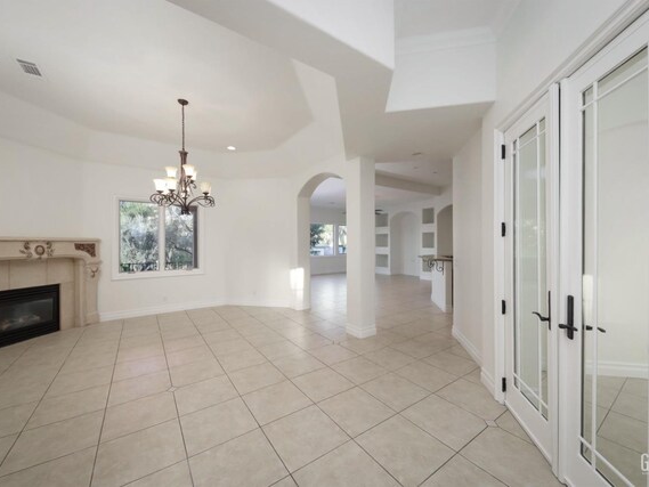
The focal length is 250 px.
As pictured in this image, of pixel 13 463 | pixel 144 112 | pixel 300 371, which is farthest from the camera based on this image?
pixel 144 112

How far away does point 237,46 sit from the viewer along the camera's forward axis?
2.32 metres

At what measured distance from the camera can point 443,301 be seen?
5.57 m

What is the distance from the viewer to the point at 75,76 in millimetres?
2750

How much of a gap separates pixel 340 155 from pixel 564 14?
2907 millimetres

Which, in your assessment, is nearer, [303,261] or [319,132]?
[319,132]

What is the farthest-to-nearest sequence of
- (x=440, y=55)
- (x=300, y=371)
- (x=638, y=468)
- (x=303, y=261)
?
(x=303, y=261) → (x=300, y=371) → (x=440, y=55) → (x=638, y=468)

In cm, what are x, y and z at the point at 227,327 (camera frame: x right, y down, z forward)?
(-169, 146, 432)

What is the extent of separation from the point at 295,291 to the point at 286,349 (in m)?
2.11

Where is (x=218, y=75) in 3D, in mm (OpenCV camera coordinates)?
(-1171, -1847, 2737)

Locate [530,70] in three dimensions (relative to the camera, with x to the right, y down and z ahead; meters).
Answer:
(1.44, -1.21, 1.77)

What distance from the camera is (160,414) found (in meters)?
2.12

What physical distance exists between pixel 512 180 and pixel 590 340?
1269 millimetres

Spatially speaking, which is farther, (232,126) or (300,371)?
(232,126)

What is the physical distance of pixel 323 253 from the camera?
1204 centimetres

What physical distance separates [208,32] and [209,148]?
118 inches

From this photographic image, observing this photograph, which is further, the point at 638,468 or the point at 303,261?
the point at 303,261

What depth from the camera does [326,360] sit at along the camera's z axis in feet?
10.2

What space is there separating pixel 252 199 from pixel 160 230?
6.69 feet

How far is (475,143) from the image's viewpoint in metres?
2.94

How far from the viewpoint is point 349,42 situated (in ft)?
4.98

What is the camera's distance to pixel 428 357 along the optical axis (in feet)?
10.4

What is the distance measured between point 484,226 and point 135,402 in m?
3.70
